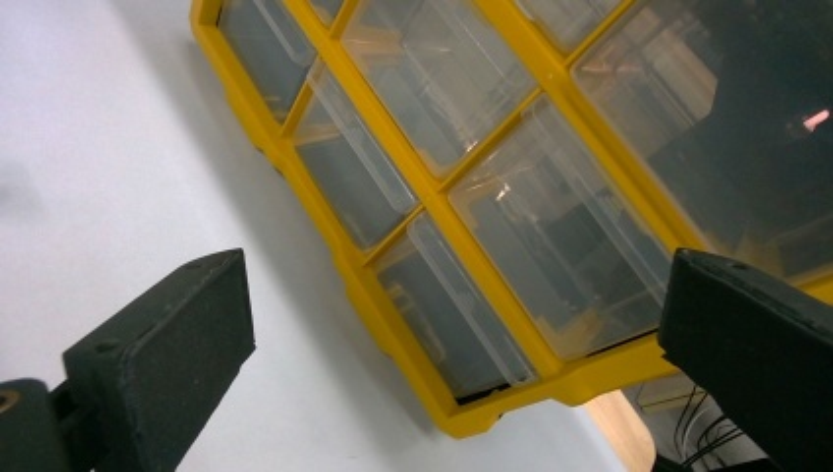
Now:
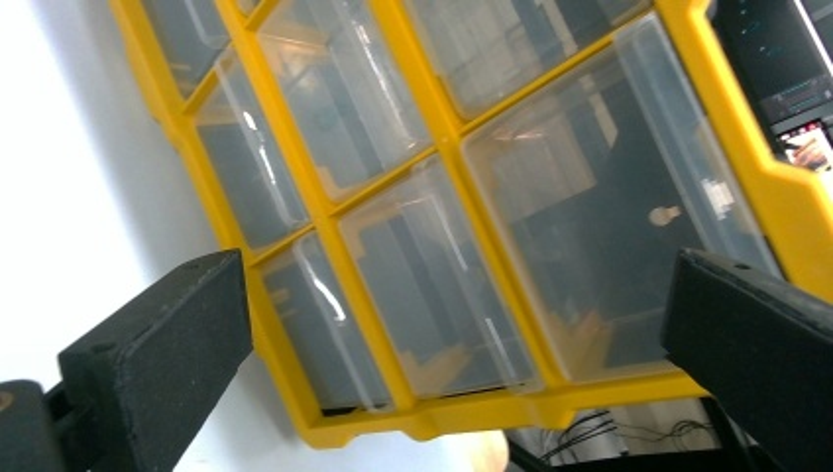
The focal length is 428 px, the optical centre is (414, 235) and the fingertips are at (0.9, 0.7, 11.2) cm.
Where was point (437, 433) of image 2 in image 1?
[592, 394]
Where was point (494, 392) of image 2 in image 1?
[644, 338]
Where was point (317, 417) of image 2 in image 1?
[453, 407]
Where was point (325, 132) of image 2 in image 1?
[414, 122]
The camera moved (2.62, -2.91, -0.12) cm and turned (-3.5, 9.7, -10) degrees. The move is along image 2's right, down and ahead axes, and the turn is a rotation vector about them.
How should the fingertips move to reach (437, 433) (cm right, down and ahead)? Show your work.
Same point in image 1: (592, 394)
Lens distortion: small
Without the rotation = (592, 394) rotated by (3.5, -9.7, 10) degrees = (484, 379)
Parallax in y = 379 - 433 = -54 px
Pixels from centre = 379 - 235 = 144 px
Depth = (focal length · move down - pixels from centre · move ahead) / parallax = (428 · (-2.91) - 144 · (-0.12)) / (-54) = (-1245.48 - (-17.28)) / (-54) = -1228.2 / (-54) = 22.7 cm
Right of the camera = (x - centre x) · depth / focal length = (437 - 414) · 22.7 / 428 = 1.2 cm
Down from the camera = (y - centre y) · depth / focal length = (433 - 235) · 22.7 / 428 = 10.5 cm
Offset = (right, down, depth) - fingertips = (1.2, 10.5, 22.7) - (0.9, 0.7, 11.2) = (0.3, 9.8, 11.5) cm
Between the fingers? no
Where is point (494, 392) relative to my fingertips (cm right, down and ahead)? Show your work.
Same point in image 1: (644, 338)
Lens distortion: small
Without the rotation = (644, 338) rotated by (3.5, -9.7, 10) degrees = (539, 334)
Parallax in y = 334 - 392 = -58 px
Pixels from centre = 334 - 235 = 99 px
Depth = (focal length · move down - pixels from centre · move ahead) / parallax = (428 · (-2.91) - 99 · (-0.12)) / (-58) = (-1245.48 - (-11.88)) / (-58) = -1233.6 / (-58) = 21.3 cm
Right of the camera = (x - centre x) · depth / focal length = (494 - 414) · 21.3 / 428 = 4.0 cm
Down from the camera = (y - centre y) · depth / focal length = (392 - 235) · 21.3 / 428 = 7.8 cm
Offset = (right, down, depth) - fingertips = (4.0, 7.8, 21.3) - (0.9, 0.7, 11.2) = (3.1, 7.1, 10.1) cm
Between the fingers? no
